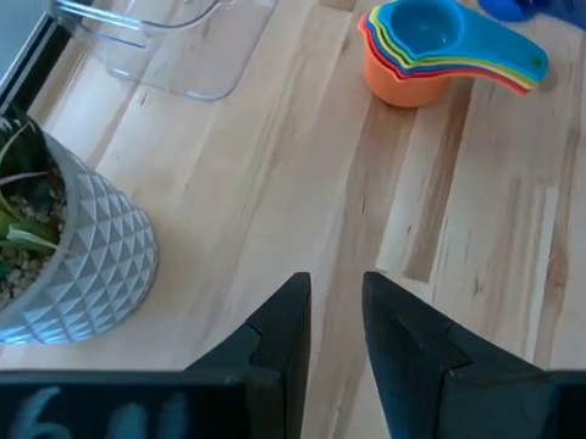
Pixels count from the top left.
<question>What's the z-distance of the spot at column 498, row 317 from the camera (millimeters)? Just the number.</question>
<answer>303</answer>
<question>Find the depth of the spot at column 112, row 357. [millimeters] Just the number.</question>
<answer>316</answer>
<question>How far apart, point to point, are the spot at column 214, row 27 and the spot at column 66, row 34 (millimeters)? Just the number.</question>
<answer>157</answer>
